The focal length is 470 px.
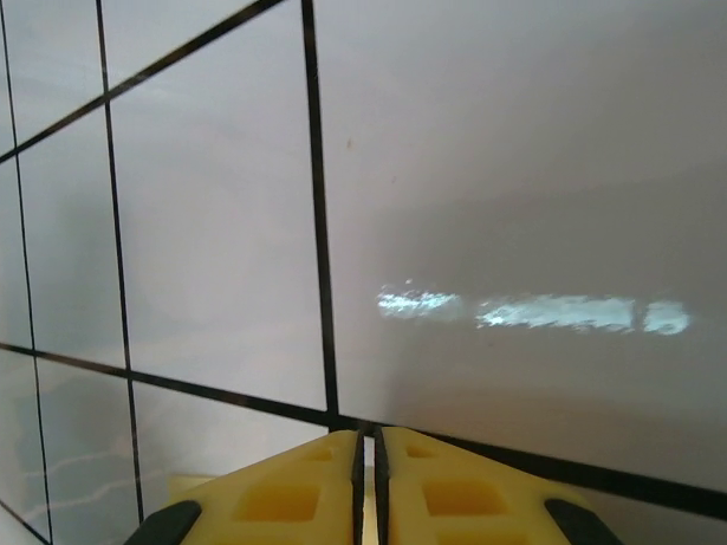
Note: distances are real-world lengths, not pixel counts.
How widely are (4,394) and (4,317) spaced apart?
4.7 centimetres

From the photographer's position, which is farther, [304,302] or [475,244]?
[304,302]

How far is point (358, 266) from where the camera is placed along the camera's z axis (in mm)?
100

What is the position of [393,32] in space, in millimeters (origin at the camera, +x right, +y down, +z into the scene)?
(6, -47, 91)

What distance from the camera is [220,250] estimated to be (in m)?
0.13

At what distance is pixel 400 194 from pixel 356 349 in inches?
1.36

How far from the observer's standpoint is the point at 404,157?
0.09m

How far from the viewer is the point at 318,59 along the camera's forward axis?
4.08 inches

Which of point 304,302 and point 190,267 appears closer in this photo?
point 304,302

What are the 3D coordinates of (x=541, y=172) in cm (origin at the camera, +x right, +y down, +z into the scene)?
(2.9, -1.6, 7.6)

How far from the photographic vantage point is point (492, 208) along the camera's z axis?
0.08 metres

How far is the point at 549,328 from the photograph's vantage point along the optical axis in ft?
0.25

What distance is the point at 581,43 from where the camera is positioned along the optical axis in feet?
0.23

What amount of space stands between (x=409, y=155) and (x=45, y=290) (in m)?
0.20

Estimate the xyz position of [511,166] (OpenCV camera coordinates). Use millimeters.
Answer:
(25, -18, 79)

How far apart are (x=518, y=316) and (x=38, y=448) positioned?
0.861 feet

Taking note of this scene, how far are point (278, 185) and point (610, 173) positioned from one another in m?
0.07

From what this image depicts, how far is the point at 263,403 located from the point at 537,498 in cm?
7.8

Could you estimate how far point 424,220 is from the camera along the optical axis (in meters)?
0.09

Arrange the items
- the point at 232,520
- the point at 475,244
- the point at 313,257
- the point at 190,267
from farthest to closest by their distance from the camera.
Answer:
the point at 190,267
the point at 313,257
the point at 475,244
the point at 232,520

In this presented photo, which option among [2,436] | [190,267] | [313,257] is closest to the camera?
[313,257]

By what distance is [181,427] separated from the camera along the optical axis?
0.15 meters

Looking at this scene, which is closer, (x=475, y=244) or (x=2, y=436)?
(x=475, y=244)
